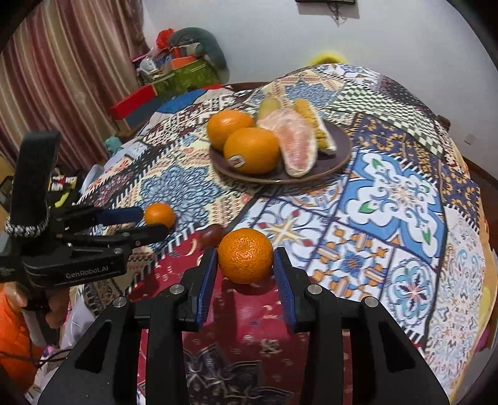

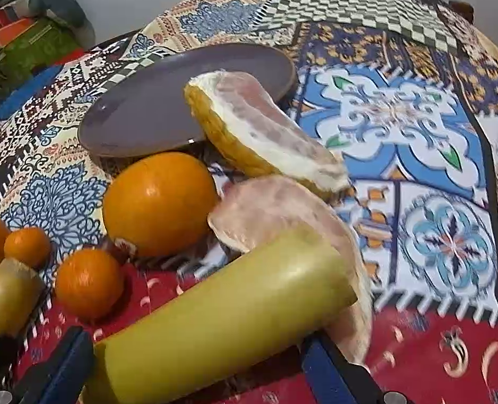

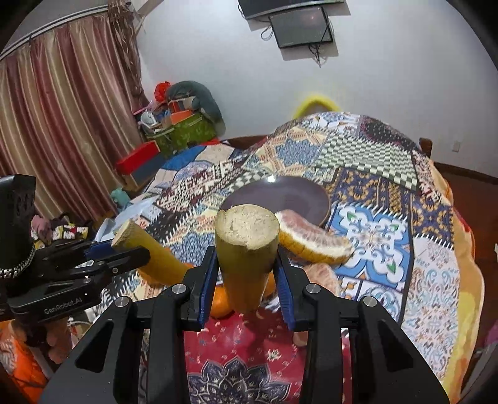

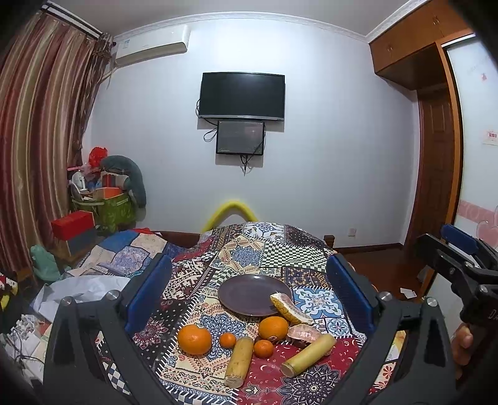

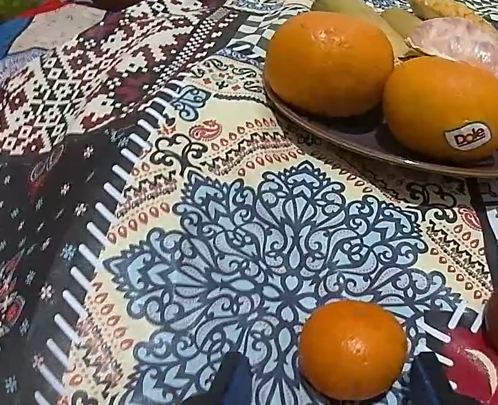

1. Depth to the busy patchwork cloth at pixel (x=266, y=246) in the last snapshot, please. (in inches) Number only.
6.2
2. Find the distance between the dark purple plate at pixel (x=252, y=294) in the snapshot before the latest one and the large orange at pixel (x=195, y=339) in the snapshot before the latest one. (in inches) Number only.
9.2
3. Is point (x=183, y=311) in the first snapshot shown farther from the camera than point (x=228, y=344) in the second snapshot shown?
no
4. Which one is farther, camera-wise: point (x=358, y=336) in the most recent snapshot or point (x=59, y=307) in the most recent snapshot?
point (x=59, y=307) in the most recent snapshot
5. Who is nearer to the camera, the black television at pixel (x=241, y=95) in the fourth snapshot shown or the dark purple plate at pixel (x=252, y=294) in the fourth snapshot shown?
dark purple plate
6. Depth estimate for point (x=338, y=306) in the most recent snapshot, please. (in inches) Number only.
4.6
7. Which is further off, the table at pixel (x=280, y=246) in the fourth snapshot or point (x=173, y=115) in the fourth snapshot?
point (x=173, y=115) in the fourth snapshot
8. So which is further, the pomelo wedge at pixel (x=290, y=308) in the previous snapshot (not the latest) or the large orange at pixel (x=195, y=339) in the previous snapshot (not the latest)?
pomelo wedge
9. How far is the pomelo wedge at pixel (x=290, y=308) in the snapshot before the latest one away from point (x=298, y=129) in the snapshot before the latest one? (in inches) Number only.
59.6
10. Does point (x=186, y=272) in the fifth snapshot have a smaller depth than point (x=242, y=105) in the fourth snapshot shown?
yes
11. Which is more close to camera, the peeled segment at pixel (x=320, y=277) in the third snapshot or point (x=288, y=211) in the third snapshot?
peeled segment at pixel (x=320, y=277) in the third snapshot
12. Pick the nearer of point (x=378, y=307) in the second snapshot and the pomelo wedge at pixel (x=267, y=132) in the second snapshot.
point (x=378, y=307) in the second snapshot
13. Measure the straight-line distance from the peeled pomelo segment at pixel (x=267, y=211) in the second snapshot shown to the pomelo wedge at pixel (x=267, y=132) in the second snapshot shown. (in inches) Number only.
2.0
